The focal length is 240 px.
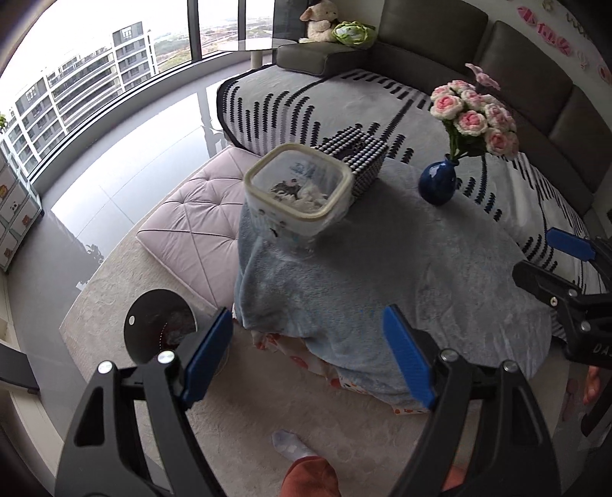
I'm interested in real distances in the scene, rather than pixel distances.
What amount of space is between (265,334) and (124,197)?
110.3cm

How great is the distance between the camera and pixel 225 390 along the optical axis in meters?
0.63

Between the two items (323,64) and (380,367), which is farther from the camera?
(323,64)

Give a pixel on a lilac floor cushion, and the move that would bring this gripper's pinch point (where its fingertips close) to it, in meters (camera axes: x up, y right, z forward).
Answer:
(191, 229), offset (0.103, -0.429, 0.665)

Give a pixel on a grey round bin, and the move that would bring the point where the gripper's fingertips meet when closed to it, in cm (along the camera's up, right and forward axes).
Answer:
(161,325), offset (-22.1, -48.3, 50.5)

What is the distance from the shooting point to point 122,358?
0.61m

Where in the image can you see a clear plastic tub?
(298, 191)

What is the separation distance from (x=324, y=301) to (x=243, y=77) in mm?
1057

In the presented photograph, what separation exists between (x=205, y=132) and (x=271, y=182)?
1.34 metres

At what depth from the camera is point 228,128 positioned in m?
0.99

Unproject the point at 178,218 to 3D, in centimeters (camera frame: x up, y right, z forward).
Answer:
(11.5, -50.6, 81.3)

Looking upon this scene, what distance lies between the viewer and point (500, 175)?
66.7 centimetres

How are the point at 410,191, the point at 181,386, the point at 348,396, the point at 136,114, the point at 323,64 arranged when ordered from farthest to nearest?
the point at 136,114 → the point at 323,64 → the point at 348,396 → the point at 410,191 → the point at 181,386

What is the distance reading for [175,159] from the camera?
3.851 feet

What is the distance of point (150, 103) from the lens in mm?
1637

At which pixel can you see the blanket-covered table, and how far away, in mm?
(383,275), 433 mm

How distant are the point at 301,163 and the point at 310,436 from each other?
2.551 ft

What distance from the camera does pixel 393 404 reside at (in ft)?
1.26

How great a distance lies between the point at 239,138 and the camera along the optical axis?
101.6 cm

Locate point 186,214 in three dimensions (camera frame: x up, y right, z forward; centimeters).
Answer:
(13.4, -47.6, 82.6)

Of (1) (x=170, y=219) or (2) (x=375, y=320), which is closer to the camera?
(2) (x=375, y=320)

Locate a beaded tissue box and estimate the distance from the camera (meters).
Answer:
(360, 161), 0.444 meters
